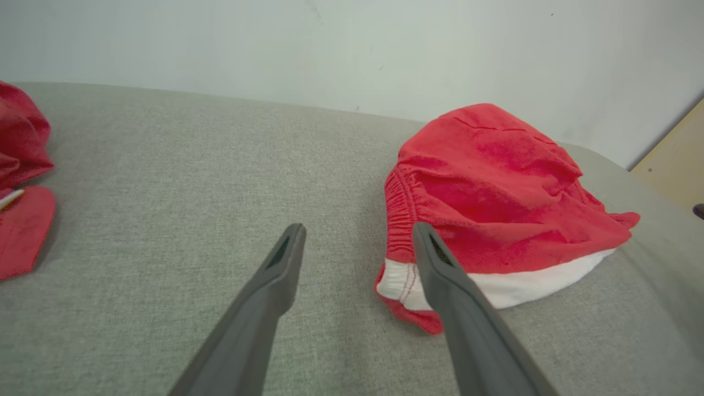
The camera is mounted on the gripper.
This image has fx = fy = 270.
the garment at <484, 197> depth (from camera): 16.1 centimeters
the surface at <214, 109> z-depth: 26.9 centimeters
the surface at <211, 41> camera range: 46.5 centimeters
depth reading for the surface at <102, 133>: 19.7 centimeters
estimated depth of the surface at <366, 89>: 59.7 centimeters
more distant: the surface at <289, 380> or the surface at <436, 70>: the surface at <436, 70>
